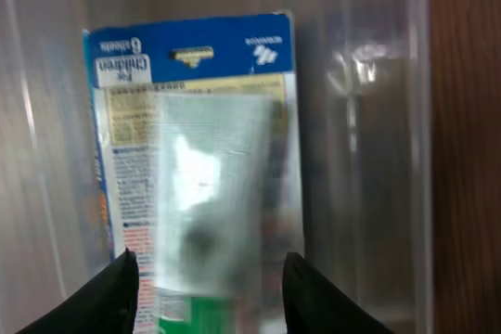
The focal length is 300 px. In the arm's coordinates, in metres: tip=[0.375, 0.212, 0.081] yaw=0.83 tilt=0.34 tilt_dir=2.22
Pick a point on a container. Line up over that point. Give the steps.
Container: pixel (2, 45)
Spot straight below the gripper: (201, 208)
Gap right in the picture ≈ -0.115 m
Gap up in the picture ≈ 0.095 m
Picture right, in the arm's axes = (cos(yaw), sin(yaw)) = (cos(0.83), sin(0.83)) = (0.675, 0.738)
Picture up, in the arm's axes = (-sin(yaw), cos(yaw)) = (-0.738, 0.675)
Move = gap right × picture right + gap up × picture up = -0.115 × (0.675, 0.738) + 0.095 × (-0.738, 0.675) = (-0.148, -0.021) m
Target = tip + move = (0.375, 0.212) + (-0.148, -0.021) = (0.227, 0.191) m
Length of the move = √((-0.148)² + (-0.021)²) = 0.149 m
Lined up already (within 0.02 m)? 0.149 ≥ 0.02, so no
